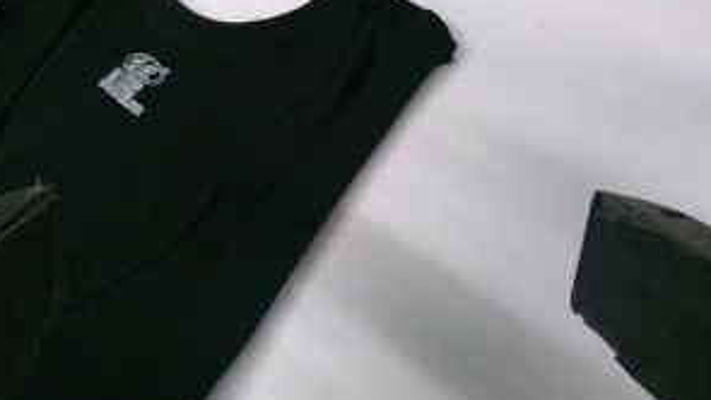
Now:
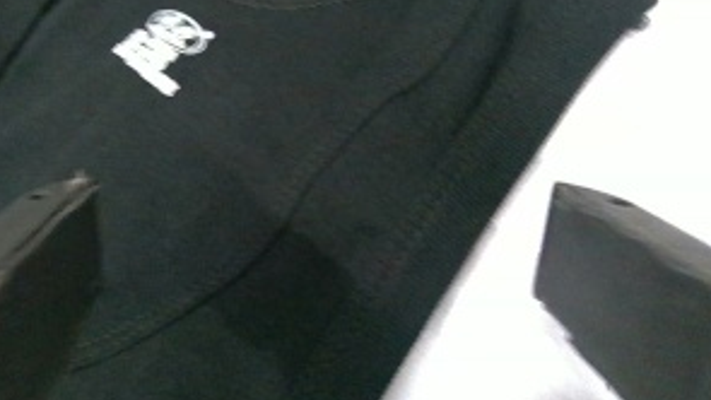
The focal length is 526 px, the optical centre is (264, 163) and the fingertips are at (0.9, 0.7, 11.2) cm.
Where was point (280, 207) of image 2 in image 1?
[210, 189]
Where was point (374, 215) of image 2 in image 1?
[268, 190]
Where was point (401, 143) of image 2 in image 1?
[285, 143]
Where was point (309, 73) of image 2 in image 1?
[233, 97]
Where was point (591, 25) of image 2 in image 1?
[413, 63]
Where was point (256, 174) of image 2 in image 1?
[195, 168]
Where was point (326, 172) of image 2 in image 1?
[238, 164]
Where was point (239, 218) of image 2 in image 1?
[184, 198]
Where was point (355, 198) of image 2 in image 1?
[256, 180]
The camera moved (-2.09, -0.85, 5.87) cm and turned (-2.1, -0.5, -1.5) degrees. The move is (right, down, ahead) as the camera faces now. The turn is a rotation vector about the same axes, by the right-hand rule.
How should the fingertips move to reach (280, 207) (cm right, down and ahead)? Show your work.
In image 1: (210, 189)
Lens distortion: small
Corrected for the turn = (210, 189) rotated by (2.1, 0.5, 1.5) degrees = (214, 168)
Shift in x = 214 - 280 = -66 px
Pixels from centre = 214 - 264 = -50 px
Depth = (focal length · move right - pixels from centre · move ahead) / shift = (526 · (-2.09) - (-50) · 5.87) / (-66) = (-1099.34 - (-293.5)) / (-66) = -805.84 / (-66) = 12.2 cm
Right of the camera = (x - centre x) · depth / focal length = (280 - 264) · 12.2 / 526 = 0.4 cm
Down from the camera = (y - centre y) · depth / focal length = (207 - 163) · 12.2 / 526 = 1.0 cm
Offset = (right, down, depth) - fingertips = (0.4, 1.0, 12.2) - (0.9, 0.7, 11.2) = (-0.5, 0.3, 1.0) cm
Would the fingertips close on that exact spot? maybe
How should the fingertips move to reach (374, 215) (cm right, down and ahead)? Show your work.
In image 1: (268, 190)
Lens distortion: small
Corrected for the turn = (268, 190) rotated by (2.1, 0.5, 1.5) degrees = (272, 171)
Shift in x = 272 - 374 = -102 px
Pixels from centre = 272 - 264 = 8 px
Depth = (focal length · move right - pixels from centre · move ahead) / shift = (526 · (-2.09) - 8 · 5.87) / (-102) = (-1099.34 - 46.96) / (-102) = -1146.3 / (-102) = 11.2 cm
Right of the camera = (x - centre x) · depth / focal length = (374 - 264) · 11.2 / 526 = 2.3 cm
Down from the camera = (y - centre y) · depth / focal length = (215 - 163) · 11.2 / 526 = 1.1 cm
Offset = (right, down, depth) - fingertips = (2.3, 1.1, 11.2) - (0.9, 0.7, 11.2) = (1.4, 0.4, 0.0) cm
Would the fingertips close on that exact spot? yes
